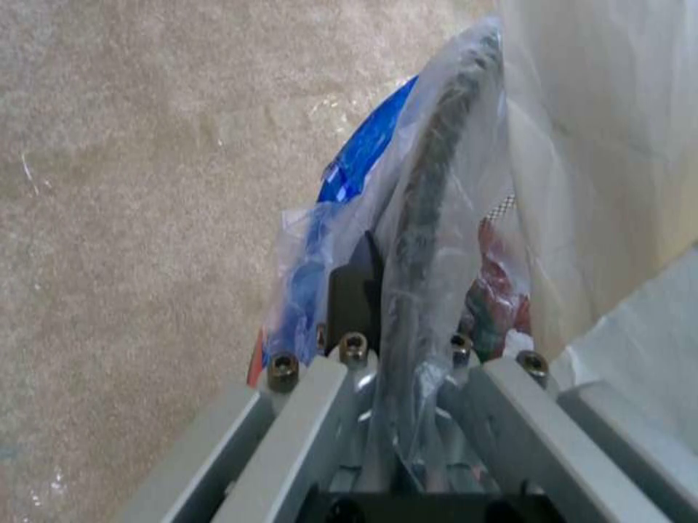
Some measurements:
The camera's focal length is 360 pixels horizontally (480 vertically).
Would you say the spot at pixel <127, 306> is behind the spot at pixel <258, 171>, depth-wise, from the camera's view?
nope

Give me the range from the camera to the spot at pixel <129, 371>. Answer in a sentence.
It's about 448 mm away.

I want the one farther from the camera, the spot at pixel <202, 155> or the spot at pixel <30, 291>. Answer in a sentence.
The spot at pixel <202, 155> sits farther back.

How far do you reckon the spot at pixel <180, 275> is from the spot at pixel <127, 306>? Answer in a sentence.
It's about 72 mm.

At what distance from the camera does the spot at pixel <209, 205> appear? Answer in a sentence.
I'd say 557 mm.

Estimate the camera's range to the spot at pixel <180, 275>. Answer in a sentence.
The depth is 507 mm.

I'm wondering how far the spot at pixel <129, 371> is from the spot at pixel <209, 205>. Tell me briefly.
Close to 211 mm.

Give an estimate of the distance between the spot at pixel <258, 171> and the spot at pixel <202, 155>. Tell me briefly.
Straight line: 92 mm.

